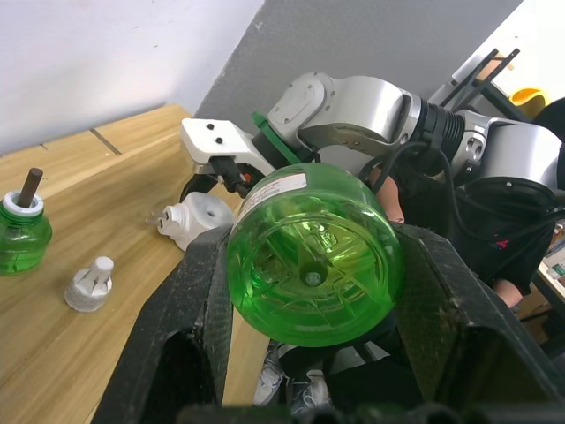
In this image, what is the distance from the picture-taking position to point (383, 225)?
0.263ft

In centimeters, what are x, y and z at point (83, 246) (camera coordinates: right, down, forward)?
(-15.5, 3.0, 27.8)

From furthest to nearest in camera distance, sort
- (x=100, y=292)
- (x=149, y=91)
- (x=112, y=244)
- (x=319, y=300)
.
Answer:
(x=149, y=91) > (x=112, y=244) > (x=100, y=292) > (x=319, y=300)

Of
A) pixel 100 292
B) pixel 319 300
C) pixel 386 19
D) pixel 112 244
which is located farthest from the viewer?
pixel 386 19

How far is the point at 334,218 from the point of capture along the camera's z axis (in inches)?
3.17

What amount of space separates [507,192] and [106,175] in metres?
0.37

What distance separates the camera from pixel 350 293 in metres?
0.09

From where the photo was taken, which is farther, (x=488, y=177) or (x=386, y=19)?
(x=386, y=19)

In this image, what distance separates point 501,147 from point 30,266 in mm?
368

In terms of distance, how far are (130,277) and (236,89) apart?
555mm

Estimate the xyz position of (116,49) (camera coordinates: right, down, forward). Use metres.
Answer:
(-0.161, -0.159, 0.347)

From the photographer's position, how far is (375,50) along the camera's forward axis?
0.65 metres

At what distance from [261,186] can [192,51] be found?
1.663 ft

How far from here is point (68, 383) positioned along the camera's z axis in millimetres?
203

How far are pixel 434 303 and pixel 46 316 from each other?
9.58 inches

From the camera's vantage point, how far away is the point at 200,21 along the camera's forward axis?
19.05 inches

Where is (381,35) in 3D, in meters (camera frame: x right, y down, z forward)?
(0.193, -0.319, 0.639)

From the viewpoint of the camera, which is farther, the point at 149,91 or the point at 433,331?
the point at 149,91

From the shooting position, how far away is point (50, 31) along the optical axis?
259 mm

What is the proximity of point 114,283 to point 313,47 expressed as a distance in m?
0.58

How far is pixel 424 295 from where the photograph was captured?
0.07 m

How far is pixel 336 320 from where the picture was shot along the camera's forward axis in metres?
0.09

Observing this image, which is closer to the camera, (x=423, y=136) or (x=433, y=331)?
(x=433, y=331)
